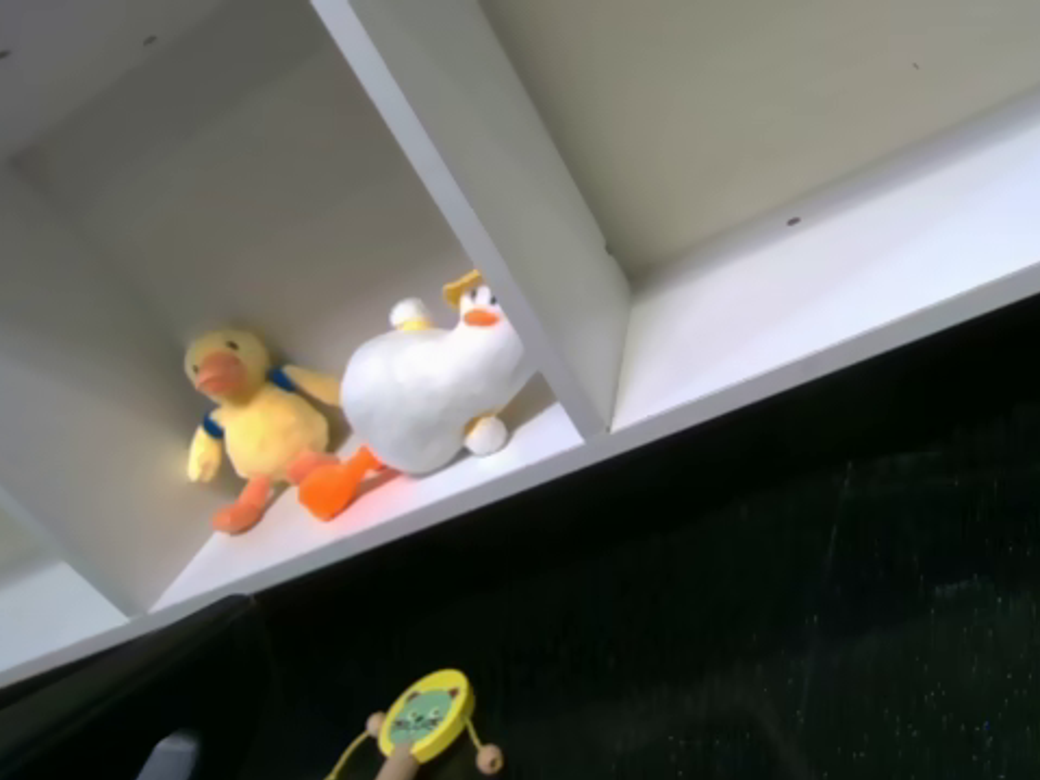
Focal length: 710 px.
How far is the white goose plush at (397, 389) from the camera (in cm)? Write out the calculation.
Physical size: about 7.6 cm
Endpoints: (375, 336), (431, 471)
Size in pixels = sqrt((431 - 375)^2 + (471 - 336)^2) = 146 px
Depth = focal length * physical size / size in pixels = 710 * 7.6 / 146 = 37.0 cm
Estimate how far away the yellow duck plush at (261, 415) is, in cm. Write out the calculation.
Physical size: about 11.9 cm
Endpoints: (261, 342), (261, 516)
Size in pixels = 516 - 342 = 174 px
Depth = focal length * physical size / size in pixels = 710 * 11.9 / 174 = 48.6 cm
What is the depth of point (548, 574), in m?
0.415
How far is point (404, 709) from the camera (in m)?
0.367
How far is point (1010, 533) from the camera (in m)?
0.285
